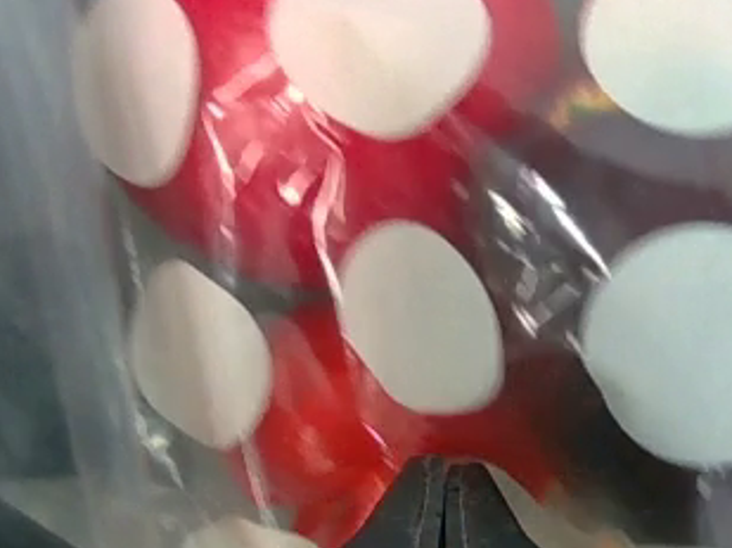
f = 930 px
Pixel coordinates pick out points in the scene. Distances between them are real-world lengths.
- the spot at pixel (311,387) distance from the spot at pixel (548,394): 0.038m
- camera depth of the spot at pixel (207,162): 0.152m
- estimated depth of the spot at pixel (299,79): 0.149m
- the spot at pixel (548,394) camera range: 0.135m
- closer one (the spot at pixel (226,373), the spot at pixel (655,366)): the spot at pixel (655,366)
- distance from camera to the spot at pixel (311,387): 0.148m
- the spot at pixel (401,150) depth estimate: 0.144m
